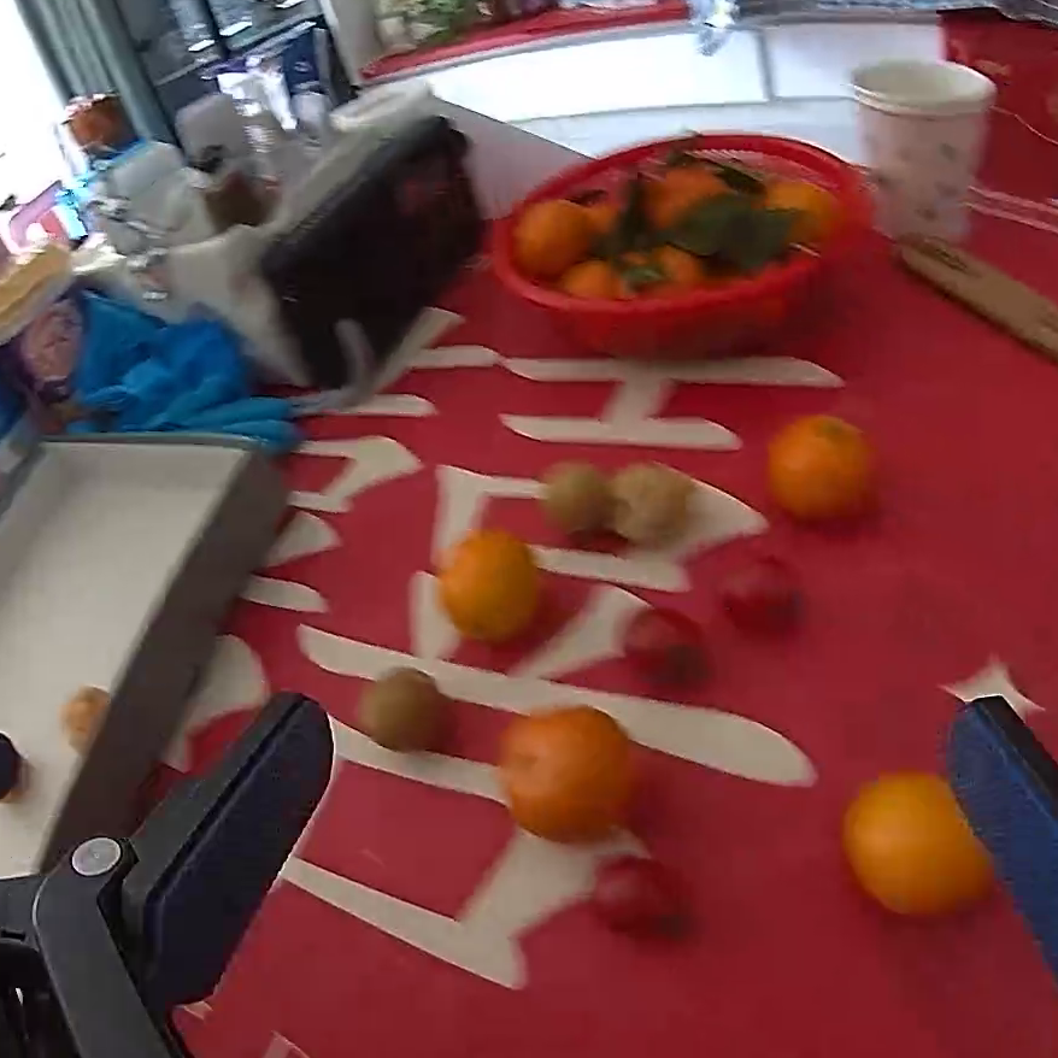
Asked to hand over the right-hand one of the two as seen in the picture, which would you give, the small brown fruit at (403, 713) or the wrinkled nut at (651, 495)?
the wrinkled nut

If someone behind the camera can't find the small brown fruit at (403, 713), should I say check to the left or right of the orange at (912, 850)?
left

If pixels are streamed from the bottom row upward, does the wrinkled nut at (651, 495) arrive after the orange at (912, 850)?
yes

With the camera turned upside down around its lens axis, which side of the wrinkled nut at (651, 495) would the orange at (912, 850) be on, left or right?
left

